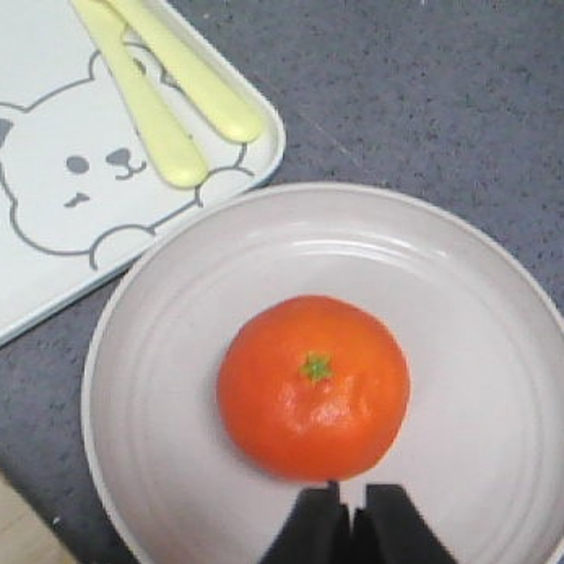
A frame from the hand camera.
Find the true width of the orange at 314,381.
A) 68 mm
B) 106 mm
A
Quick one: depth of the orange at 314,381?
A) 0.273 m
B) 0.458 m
A
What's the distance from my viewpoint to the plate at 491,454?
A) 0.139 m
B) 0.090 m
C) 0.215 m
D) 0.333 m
D
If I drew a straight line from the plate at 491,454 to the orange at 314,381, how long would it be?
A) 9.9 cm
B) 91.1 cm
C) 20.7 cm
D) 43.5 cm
A
